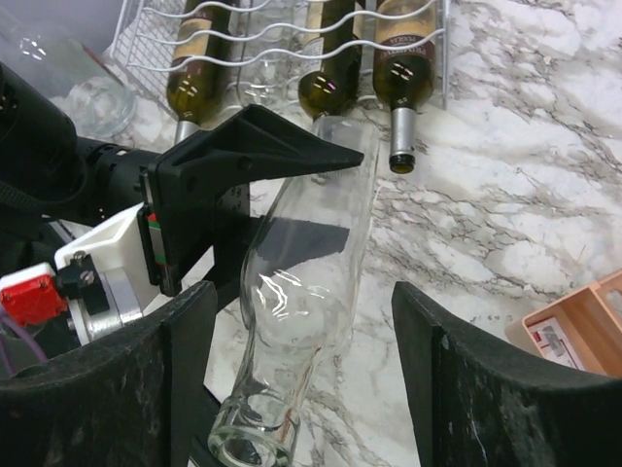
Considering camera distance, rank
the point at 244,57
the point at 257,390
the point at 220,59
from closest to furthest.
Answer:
the point at 257,390 < the point at 220,59 < the point at 244,57

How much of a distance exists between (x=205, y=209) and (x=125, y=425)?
177 millimetres

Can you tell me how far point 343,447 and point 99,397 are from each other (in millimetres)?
412

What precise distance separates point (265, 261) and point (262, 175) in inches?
2.23

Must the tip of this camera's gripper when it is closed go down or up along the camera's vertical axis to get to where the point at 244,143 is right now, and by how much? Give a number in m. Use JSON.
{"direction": "up", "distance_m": 0.073}

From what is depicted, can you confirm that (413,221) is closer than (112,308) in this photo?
No

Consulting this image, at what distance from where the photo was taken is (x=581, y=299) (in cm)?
35.6

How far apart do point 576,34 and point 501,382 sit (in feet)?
1.943

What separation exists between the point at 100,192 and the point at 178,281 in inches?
2.82

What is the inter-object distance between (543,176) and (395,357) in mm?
258

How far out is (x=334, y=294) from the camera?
0.189 metres

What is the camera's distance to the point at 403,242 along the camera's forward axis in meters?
0.477

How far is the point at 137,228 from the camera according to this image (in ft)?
0.710

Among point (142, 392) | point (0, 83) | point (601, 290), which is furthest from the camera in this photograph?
point (601, 290)

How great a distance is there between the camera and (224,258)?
274 millimetres

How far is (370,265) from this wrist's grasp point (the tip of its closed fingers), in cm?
33.8

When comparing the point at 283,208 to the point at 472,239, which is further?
the point at 472,239

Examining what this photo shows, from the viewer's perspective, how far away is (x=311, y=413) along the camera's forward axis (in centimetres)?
44.7

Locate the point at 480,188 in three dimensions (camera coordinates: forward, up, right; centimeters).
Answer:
(47.4, 5.1, 19.3)

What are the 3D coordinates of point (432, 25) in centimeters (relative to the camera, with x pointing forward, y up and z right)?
(47.6, 23.6, 13.9)

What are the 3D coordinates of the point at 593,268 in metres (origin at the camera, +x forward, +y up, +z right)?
(0.418, -0.035, 0.287)

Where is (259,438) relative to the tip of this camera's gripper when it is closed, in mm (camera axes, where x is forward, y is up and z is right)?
(2, -54, -17)

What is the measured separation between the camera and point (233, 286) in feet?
0.845

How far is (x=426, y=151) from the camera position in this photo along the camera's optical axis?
504 millimetres

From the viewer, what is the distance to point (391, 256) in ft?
1.563

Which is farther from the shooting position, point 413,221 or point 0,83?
point 413,221

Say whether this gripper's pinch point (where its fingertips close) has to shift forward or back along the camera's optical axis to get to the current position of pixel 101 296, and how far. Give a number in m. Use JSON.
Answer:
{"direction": "forward", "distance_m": 0.031}
